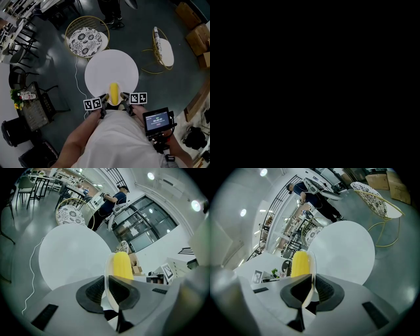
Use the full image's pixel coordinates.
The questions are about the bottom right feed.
closer to viewer point (302, 217) vs point (355, 263): point (355, 263)
camera range to point (270, 262) (m): 2.50
range to point (280, 214) (m): 3.13
